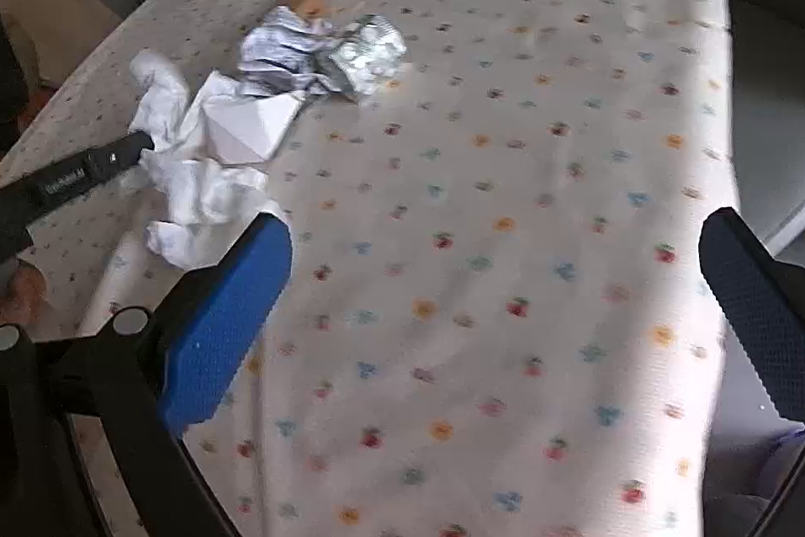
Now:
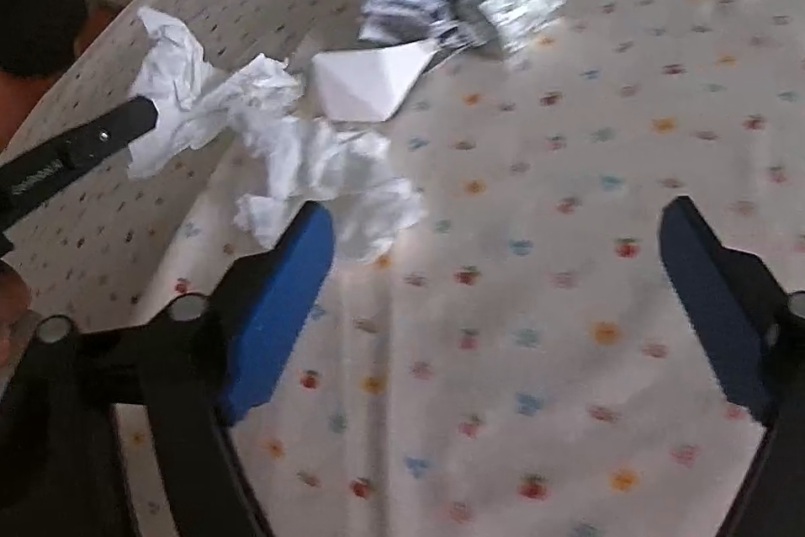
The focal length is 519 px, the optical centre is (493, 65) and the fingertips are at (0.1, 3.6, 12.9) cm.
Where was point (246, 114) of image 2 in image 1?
[153, 158]
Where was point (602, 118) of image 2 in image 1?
[432, 140]
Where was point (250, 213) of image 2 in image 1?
[159, 238]
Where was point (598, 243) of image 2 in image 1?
[422, 239]
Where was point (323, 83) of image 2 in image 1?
[214, 132]
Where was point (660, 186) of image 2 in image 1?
[474, 189]
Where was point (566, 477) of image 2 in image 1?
[397, 429]
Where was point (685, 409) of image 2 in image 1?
[491, 368]
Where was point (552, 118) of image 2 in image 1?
[392, 144]
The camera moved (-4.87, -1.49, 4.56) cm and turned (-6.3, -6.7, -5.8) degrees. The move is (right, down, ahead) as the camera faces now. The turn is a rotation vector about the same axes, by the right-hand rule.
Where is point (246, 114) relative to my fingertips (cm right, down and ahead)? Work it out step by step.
In image 1: (153, 158)
Lens distortion: too large to triangulate
Depth ≈ 20.8 cm
Right of the camera ≈ -10.8 cm
Down from the camera ≈ 2.2 cm
Offset = (right, down, depth) − fingertips = (-10.8, 2.2, 20.8) − (0.1, 3.6, 12.9) = (-10.9, -1.4, 7.9) cm
Would the fingertips close on that exact spot? no
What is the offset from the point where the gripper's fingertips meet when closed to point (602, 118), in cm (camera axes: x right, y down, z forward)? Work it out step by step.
In image 1: (432, 140)
Lens distortion: small
With the camera's turn undone = (432, 140) rotated by (6.3, 6.7, 5.8) degrees = (489, 79)
Disparity in x = 489 − 602 = -113 px
Pixels from centre = 489 − 493 = -4 px
Depth = (focal length × move right − pixels from centre × move ahead) ÷ disparity = (519 × (-4.87) − (-4) × 4.56) ÷ (-113) = (-2527.53 − (-18.24)) ÷ (-113) = -2509.29 ÷ (-113) = 22.2 cm
Right of the camera = (x − centre x) × depth ÷ focal length = (602 − 493) × 22.2 ÷ 519 = 4.7 cm
Down from the camera = (y − centre y) × depth ÷ focal length = (118 − 65) × 22.2 ÷ 519 = 2.3 cm
Offset = (right, down, depth) − fingertips = (4.7, 2.3, 22.2) − (0.1, 3.6, 12.9) = (4.6, -1.3, 9.3) cm
Would the fingertips close on that exact spot? no
